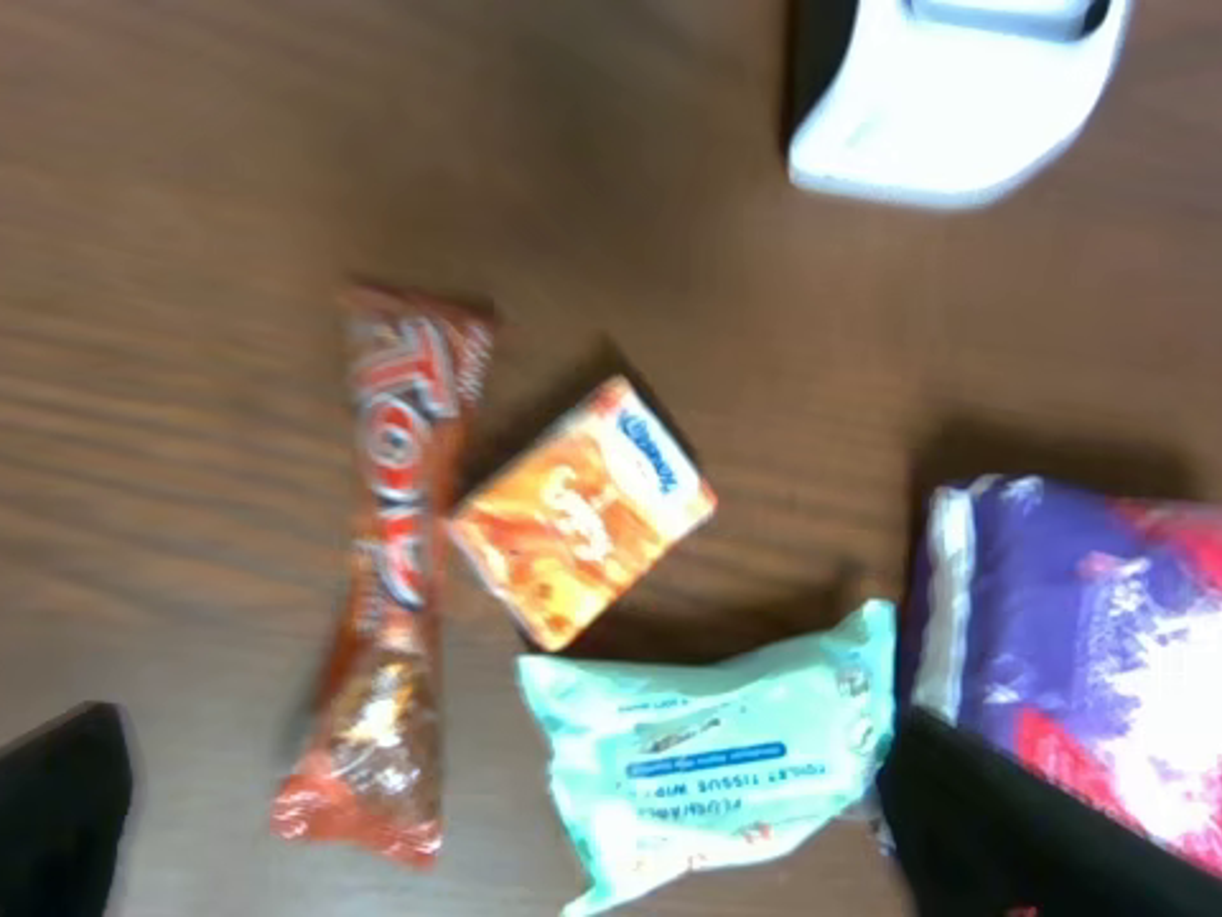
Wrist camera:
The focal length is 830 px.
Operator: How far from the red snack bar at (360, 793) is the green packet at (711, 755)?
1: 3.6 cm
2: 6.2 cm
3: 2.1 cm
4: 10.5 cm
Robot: 4: 10.5 cm
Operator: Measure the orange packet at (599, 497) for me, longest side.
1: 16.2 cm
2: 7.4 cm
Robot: 2: 7.4 cm
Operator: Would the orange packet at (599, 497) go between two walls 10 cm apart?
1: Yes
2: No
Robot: 1: Yes
